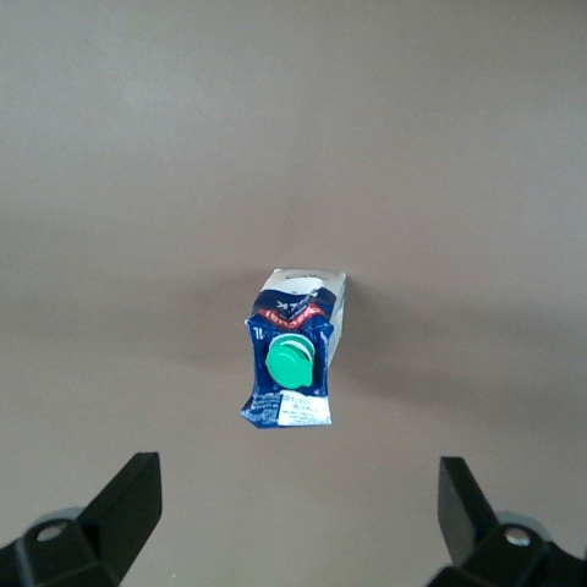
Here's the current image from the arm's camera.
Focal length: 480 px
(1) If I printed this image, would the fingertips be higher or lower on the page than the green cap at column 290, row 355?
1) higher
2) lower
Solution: 2
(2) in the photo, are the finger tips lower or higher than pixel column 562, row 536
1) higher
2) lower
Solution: 1
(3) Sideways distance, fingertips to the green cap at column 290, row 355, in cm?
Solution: Left: 1.6 centimeters
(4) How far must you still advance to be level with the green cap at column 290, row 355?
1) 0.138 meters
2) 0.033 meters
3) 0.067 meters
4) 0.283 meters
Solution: 1
